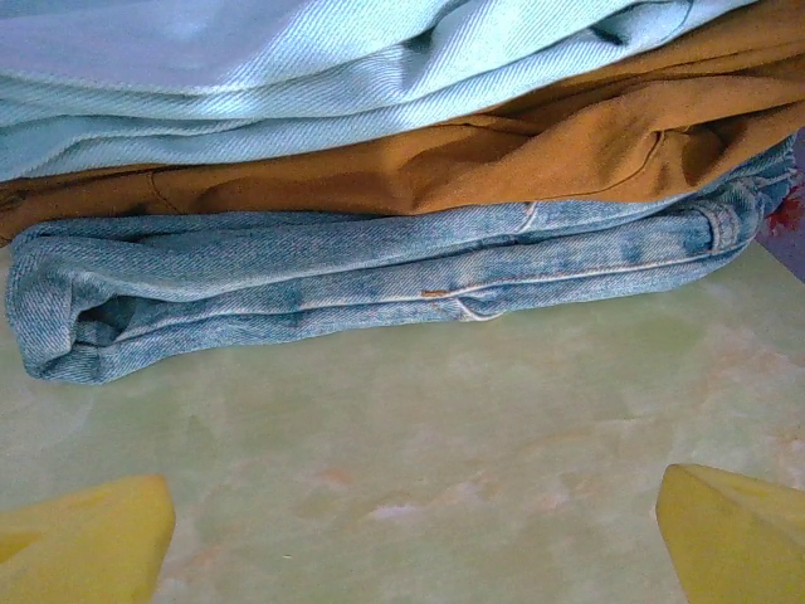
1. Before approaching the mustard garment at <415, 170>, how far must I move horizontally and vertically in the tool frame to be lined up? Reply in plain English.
It's 0.1 in to the right and 1.5 in up.
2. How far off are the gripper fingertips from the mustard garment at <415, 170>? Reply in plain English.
Roughly 5.1 in.
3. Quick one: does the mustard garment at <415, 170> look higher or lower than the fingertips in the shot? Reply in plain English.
The mustard garment at <415, 170> is higher in the shot.
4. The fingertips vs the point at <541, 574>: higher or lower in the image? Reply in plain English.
In the image, the fingertips appear higher than the point at <541, 574>.
